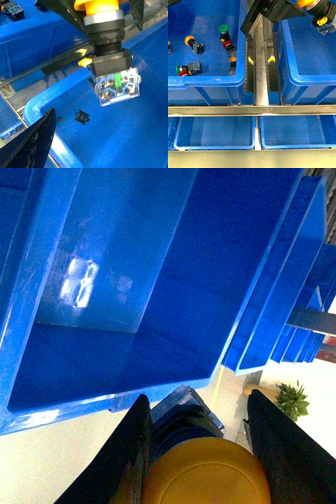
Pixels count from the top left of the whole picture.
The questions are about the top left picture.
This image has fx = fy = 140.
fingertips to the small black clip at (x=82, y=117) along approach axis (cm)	19.0
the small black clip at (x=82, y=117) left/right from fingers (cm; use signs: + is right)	-5.8
